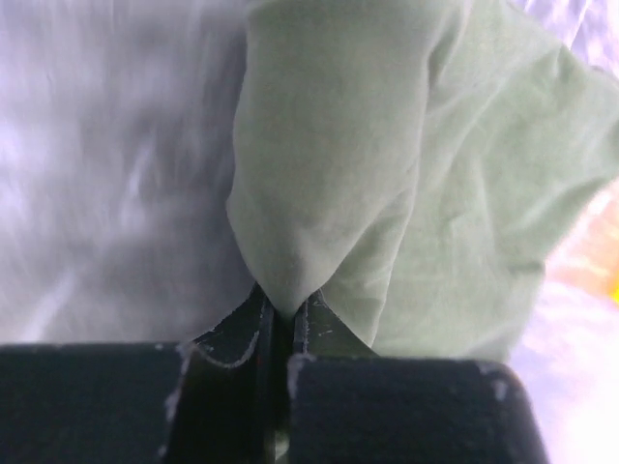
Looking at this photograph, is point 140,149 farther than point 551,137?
No

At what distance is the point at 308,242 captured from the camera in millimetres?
132

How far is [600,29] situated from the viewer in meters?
0.20

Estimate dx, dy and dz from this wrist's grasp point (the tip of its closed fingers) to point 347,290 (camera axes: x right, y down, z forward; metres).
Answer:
(0.024, 0.008, 0.022)

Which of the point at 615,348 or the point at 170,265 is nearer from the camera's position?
the point at 170,265

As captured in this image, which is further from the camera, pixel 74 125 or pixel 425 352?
pixel 425 352

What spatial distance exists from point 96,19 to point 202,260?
0.252 ft

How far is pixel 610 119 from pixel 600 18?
0.08 m

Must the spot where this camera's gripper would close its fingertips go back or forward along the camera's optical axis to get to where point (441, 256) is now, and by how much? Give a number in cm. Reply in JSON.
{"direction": "forward", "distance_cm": 6.8}

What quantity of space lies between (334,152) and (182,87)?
0.172ft

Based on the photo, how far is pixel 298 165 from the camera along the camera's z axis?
0.417 feet

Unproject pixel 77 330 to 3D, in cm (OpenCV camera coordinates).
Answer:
(-7.4, 3.1, 12.1)

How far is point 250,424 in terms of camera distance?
0.196ft

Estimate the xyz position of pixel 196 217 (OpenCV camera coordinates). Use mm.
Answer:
(-37, -6, 126)

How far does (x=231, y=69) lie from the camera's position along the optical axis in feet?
0.37

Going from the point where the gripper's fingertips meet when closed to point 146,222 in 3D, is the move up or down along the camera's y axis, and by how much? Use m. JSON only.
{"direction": "up", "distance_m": 0.021}

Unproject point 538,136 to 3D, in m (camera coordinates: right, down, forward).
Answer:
(0.135, -0.058, 0.221)

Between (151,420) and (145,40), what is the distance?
0.325 ft

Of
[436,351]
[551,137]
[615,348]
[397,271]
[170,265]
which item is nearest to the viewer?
[170,265]

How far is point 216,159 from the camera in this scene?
0.399 feet

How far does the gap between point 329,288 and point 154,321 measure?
7.2cm

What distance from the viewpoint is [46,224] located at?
0.341ft

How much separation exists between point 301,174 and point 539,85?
0.509ft

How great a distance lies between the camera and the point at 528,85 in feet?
0.64

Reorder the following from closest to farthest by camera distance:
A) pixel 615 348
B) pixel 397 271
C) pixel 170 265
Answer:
pixel 170 265 < pixel 397 271 < pixel 615 348

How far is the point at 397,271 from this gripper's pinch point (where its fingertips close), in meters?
0.07

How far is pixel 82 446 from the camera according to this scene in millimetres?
29
